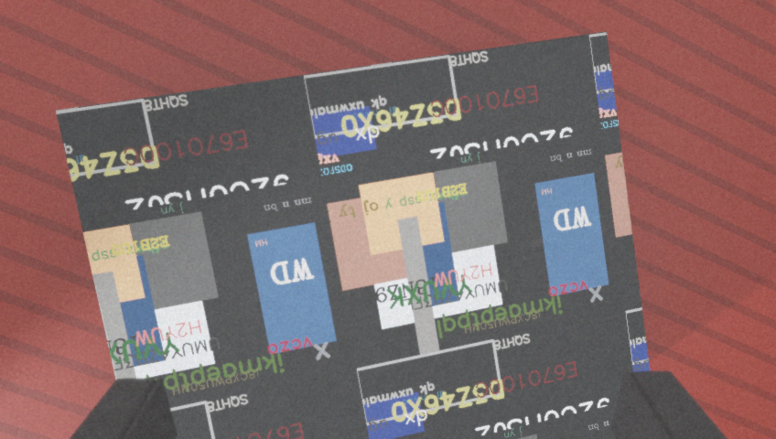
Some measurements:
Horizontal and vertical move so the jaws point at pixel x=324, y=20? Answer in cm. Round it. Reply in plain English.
Before approaching pixel x=324, y=20, the arm must first move 3 cm left and 6 cm up.

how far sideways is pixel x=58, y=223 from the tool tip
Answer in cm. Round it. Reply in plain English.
The horizontal offset in the image from the tool tip to pixel x=58, y=223 is 13 cm left.

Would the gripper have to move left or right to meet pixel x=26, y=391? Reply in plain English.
Relative to my fingers, pixel x=26, y=391 is on my left.

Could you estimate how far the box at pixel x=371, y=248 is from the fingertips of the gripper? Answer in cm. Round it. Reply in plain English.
The box is located 8 cm from the end effector's fingertips.

